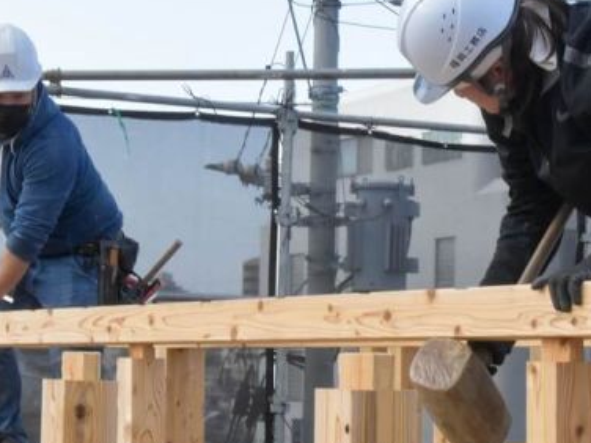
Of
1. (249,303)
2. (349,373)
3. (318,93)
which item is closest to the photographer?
(349,373)

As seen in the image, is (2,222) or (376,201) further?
(376,201)

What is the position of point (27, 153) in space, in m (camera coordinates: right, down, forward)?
(-1.06, -0.27, 7.10)

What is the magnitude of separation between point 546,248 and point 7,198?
3.42 meters

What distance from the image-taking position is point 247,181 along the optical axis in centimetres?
1054

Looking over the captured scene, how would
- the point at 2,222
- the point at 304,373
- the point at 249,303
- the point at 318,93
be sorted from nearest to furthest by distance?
the point at 249,303 < the point at 2,222 < the point at 304,373 < the point at 318,93

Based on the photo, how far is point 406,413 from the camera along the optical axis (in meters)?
2.91

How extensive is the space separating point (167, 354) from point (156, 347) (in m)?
1.22

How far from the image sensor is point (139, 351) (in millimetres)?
5316

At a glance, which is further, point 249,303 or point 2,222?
point 2,222

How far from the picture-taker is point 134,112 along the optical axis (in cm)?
1033

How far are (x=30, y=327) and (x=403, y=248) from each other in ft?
18.7

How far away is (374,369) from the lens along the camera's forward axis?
2994 millimetres

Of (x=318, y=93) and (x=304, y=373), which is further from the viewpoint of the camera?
(x=318, y=93)

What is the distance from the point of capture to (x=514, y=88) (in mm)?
4349

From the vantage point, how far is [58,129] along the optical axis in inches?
281

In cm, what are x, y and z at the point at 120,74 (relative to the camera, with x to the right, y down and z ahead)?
(-101, -84, 1029)

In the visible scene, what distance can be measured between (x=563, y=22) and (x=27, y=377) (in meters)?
6.34

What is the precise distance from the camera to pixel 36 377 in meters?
9.84

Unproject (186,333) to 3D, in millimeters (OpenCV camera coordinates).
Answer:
(-262, 269, 4274)

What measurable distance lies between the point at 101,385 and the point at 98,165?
22.0ft

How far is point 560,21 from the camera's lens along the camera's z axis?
4.29 m

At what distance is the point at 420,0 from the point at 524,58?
30cm
